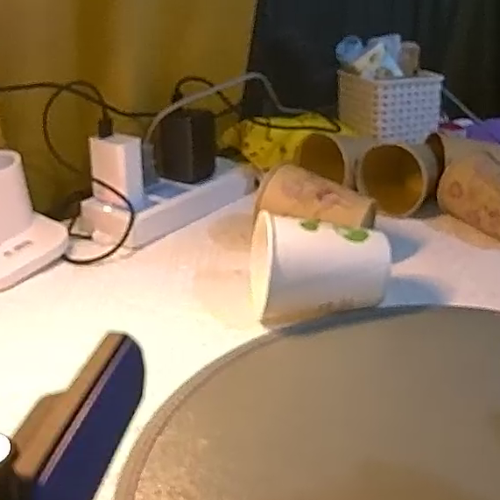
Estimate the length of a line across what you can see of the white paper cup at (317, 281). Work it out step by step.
True size ≈ 6.1 cm
Edges: (312, 317), (326, 222)
Apparent size = √((326 − 312)² + (317 − 222)²) = 96 px
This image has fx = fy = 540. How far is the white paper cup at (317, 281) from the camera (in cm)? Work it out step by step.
Distance from the camera = focal length × true size / apparent size = 540 × 6.1 / 96 = 34.3 cm
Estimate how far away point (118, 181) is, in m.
0.43
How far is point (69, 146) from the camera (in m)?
0.45
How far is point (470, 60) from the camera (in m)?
1.22
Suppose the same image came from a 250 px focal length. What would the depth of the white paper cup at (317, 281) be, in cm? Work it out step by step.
Distance from the camera = focal length × true size / apparent size = 250 × 6.1 / 96 = 15.9 cm
